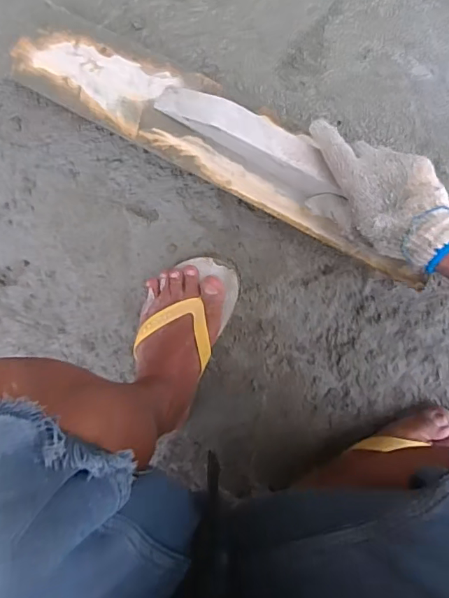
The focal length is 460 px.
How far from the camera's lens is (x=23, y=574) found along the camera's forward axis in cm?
20.3

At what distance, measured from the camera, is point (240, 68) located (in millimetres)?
536

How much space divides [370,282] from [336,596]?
0.341 metres

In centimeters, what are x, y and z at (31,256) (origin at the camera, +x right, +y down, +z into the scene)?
(-27.1, -6.6, 64.5)

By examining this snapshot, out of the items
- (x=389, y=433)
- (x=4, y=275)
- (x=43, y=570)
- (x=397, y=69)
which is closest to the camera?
(x=43, y=570)

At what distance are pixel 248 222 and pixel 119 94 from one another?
22.4cm

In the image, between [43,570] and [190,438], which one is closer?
[43,570]

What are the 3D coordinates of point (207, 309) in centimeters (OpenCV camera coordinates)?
(-2.1, 0.7, 56.6)

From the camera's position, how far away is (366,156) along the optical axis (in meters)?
0.419

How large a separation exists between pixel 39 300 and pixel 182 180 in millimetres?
266

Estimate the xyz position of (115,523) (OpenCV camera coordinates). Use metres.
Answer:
(-0.057, 0.114, 0.268)

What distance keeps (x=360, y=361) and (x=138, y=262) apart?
314 millimetres

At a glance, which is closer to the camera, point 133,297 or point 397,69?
point 397,69

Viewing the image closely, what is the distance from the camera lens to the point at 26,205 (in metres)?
0.630

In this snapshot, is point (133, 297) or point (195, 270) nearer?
point (195, 270)

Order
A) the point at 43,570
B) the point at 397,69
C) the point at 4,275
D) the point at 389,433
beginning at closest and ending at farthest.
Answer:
the point at 43,570 → the point at 397,69 → the point at 389,433 → the point at 4,275

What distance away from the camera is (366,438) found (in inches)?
23.69

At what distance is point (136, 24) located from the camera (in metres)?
0.530

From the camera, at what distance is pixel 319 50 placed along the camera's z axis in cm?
52.1

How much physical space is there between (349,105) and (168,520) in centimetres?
46.7

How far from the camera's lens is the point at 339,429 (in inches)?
24.90

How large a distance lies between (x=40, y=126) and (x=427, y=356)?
59.0cm

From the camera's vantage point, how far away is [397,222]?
16.10 inches
